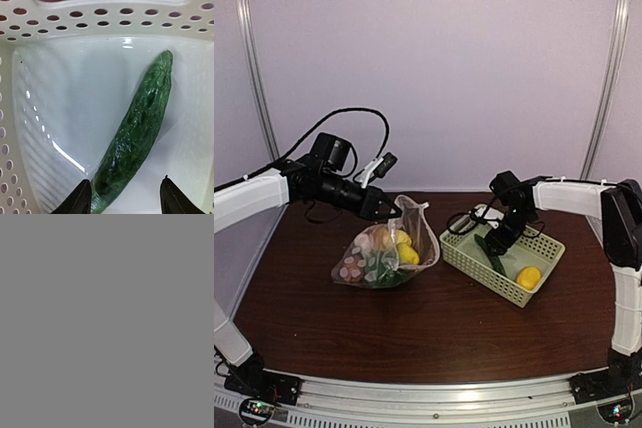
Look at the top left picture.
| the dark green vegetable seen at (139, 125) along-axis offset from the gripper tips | 1 inch |
